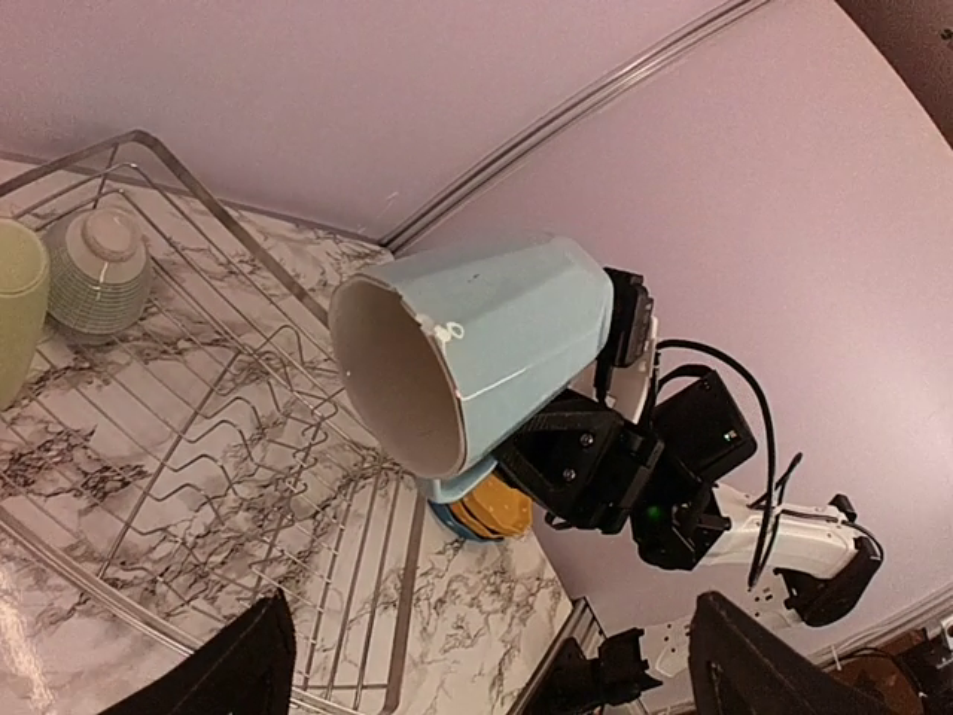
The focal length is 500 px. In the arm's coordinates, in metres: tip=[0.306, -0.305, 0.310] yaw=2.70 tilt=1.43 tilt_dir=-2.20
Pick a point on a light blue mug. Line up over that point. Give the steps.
Light blue mug: pixel (457, 338)
Spot straight below the gripper: (107, 689)
Gap right in the image ≈ -0.015 m (measured in the arm's xy plane; from this camera angle, the point appears right of the landing spot)
Gap up in the image ≈ 0.086 m
Image right, in the arm's axes = (cos(yaw), sin(yaw)) = (cos(2.70), sin(2.70)) = (-0.904, 0.427)
Image up, in the arm's axes = (-sin(yaw), cos(yaw)) = (-0.427, -0.904)
Move = gap right · image right + gap up · image up = -0.015 · (-0.904, 0.427) + 0.086 · (-0.427, -0.904) = (-0.023, -0.084) m
New position = tip + move = (0.306, -0.305) + (-0.023, -0.084) = (0.283, -0.389) m
Distance to move = √((-0.023)² + (-0.084)²) = 0.087 m
Lined up already (within 0.02 m)? 0.087 ≥ 0.02, so no
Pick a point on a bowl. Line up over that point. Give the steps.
Bowl: pixel (100, 267)
Spot straight below the gripper: (107, 689)
Gap right in the image ≈ -0.157 m
Gap up in the image ≈ 0.230 m
Image right, in the arm's axes = (cos(yaw), sin(yaw)) = (cos(2.70), sin(2.70)) = (-0.904, 0.427)
Image up, in the arm's axes = (-sin(yaw), cos(yaw)) = (-0.427, -0.904)
Move = gap right · image right + gap up · image up = -0.157 · (-0.904, 0.427) + 0.230 · (-0.427, -0.904) = (0.044, -0.275) m
New position = tip + move = (0.306, -0.305) + (0.044, -0.275) = (0.350, -0.580) m
Distance to move = √(0.044² + (-0.275)²) = 0.278 m
Lined up already (within 0.02 m)? 0.278 ≥ 0.02, so no
